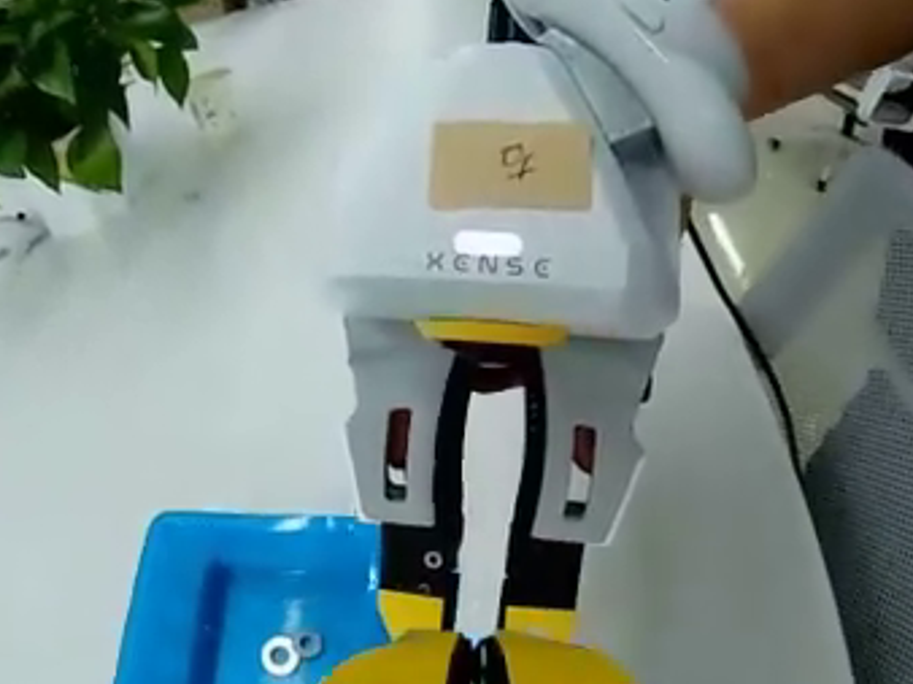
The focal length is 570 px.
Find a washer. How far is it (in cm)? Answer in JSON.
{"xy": [279, 655], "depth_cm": 24.2}
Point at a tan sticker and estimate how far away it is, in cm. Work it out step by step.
Position in the image: (490, 163)
Edge pixels: (430, 166), (590, 166)
Size in pixels = 590 - 430 = 160 px
Real size ≈ 2.6 cm
Depth = focal length * real size / size in pixels = 570 * 2.6 / 160 = 9.3 cm
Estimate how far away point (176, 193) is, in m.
0.557
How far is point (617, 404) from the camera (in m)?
0.148
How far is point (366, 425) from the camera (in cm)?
15.8
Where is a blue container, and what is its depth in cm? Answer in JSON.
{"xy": [230, 582], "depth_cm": 26.8}
